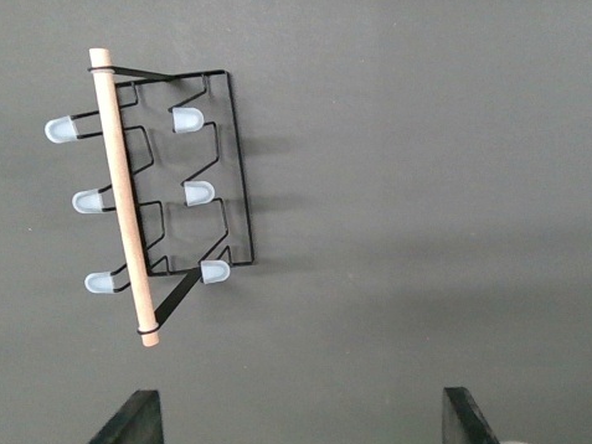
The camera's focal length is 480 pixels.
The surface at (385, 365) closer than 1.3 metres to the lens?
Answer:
Yep
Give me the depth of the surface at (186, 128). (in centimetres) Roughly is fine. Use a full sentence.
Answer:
Seen from the camera, the surface at (186, 128) lies at a depth of 42 centimetres.
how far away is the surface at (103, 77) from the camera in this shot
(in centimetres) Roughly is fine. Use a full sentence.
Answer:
The z-distance from the camera to the surface at (103, 77) is 39 centimetres.
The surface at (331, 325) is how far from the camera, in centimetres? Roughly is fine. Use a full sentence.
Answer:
The camera is separated from the surface at (331, 325) by 60 centimetres.
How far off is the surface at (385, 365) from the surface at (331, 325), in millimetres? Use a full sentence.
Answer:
The 3D distance between the surface at (331, 325) and the surface at (385, 365) comes to 89 millimetres.
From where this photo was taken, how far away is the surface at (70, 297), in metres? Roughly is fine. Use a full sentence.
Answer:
The range from the camera to the surface at (70, 297) is 0.62 metres.
